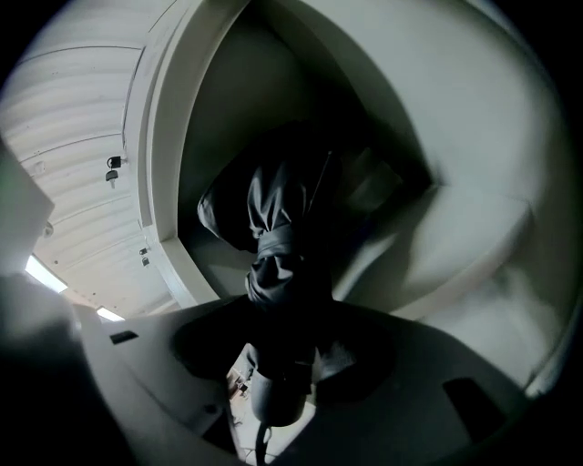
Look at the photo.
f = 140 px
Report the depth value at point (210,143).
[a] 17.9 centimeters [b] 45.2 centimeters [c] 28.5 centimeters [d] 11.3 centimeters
d
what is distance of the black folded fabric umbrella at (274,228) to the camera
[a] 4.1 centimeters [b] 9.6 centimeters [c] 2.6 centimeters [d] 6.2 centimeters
b
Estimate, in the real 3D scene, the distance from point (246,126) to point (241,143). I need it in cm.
2.1 centimeters.
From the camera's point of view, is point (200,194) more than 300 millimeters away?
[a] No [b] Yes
a
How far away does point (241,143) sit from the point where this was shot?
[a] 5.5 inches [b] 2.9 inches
a
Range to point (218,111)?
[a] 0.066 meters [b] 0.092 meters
b
